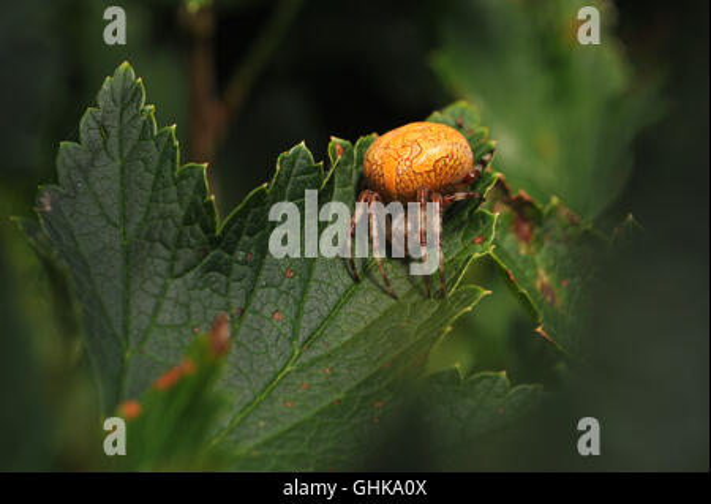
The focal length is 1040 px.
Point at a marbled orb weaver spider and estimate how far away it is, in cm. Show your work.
Pixel: (417, 179)
Opposite edges: (357, 280), (447, 127)
Apparent size = √((447 − 357)² + (280 − 127)²) = 178 px
Physical size ≈ 1.9 cm
Distance from the camera = focal length × physical size / apparent size = 1040 × 1.9 / 178 = 11.1 cm
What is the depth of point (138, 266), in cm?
9.6
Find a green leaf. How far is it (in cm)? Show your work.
Pixel: (234, 272)
Opposite edges: (45, 187), (411, 367)
Apparent size = √((411 − 45)² + (367 − 187)²) = 408 px
Physical size ≈ 3.8 cm
Distance from the camera = focal length × physical size / apparent size = 1040 × 3.8 / 408 = 9.7 cm
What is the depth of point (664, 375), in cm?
8.5
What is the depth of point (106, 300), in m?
0.095
